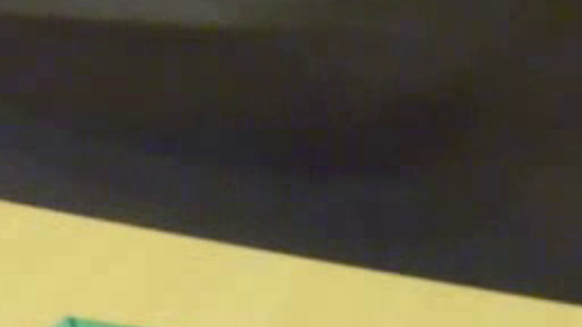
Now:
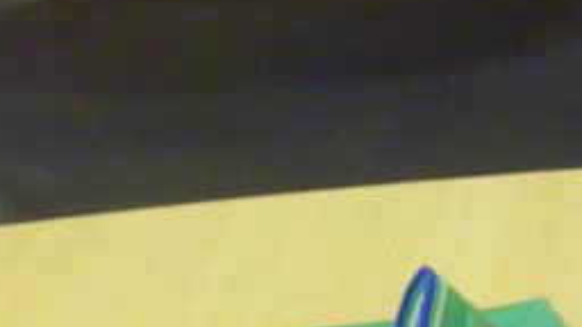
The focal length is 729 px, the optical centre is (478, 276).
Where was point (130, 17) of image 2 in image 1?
[70, 51]
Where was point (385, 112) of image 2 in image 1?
[228, 185]
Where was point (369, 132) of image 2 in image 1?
[211, 198]
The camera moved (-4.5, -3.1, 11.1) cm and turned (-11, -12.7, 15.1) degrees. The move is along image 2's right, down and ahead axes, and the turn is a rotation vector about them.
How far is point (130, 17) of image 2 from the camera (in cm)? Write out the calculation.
Match in image 1: (70, 51)
Lens distortion: too large to triangulate
Depth ≈ 41.5 cm
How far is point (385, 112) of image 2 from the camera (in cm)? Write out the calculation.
Match in image 1: (228, 185)
Lens distortion: too large to triangulate
Depth ≈ 44.5 cm
